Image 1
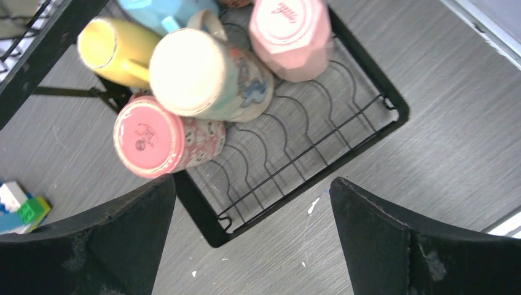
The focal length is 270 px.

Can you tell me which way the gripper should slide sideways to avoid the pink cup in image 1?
right
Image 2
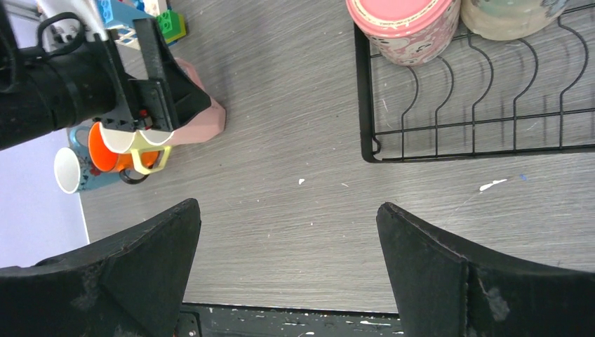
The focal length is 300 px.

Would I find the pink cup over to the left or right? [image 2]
right
